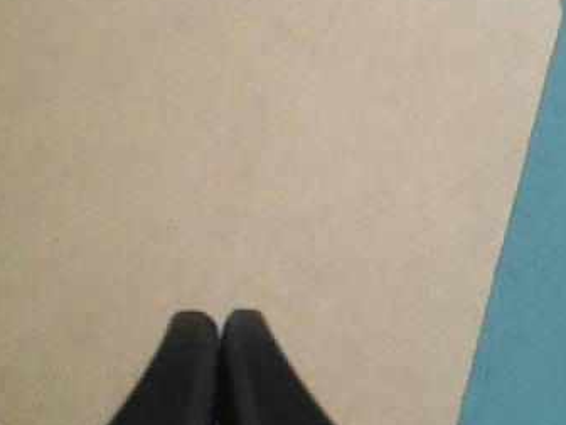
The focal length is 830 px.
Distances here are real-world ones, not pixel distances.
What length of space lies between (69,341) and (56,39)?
134 millimetres

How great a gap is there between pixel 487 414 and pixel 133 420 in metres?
0.267

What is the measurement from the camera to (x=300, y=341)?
12.90 inches

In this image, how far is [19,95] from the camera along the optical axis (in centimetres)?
34.1

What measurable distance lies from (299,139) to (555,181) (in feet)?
0.375

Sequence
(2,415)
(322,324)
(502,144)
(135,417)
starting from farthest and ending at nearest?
(502,144) → (322,324) → (2,415) → (135,417)

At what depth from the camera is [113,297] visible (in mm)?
318

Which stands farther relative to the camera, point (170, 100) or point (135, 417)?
point (170, 100)

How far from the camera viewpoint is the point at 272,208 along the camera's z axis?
1.136 ft

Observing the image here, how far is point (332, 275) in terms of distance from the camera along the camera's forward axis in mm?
340

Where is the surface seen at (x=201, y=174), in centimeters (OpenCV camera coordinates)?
(-3.4, -1.6, 34.5)

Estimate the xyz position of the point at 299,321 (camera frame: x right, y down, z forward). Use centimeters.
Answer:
(0.6, 4.2, 33.1)

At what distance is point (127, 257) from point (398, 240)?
112 mm

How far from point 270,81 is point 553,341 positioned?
0.157m

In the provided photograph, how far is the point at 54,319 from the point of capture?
31.0cm

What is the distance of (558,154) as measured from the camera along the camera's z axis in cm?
38.5

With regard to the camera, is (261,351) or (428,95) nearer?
(261,351)

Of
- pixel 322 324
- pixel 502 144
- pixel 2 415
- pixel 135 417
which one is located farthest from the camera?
pixel 502 144

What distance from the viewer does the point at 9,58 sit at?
346mm

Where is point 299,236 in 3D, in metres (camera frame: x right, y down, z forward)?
(0.006, 0.010, 0.344)

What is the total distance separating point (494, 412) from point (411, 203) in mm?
87

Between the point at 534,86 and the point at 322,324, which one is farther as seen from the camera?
the point at 534,86

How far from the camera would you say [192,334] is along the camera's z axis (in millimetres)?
109
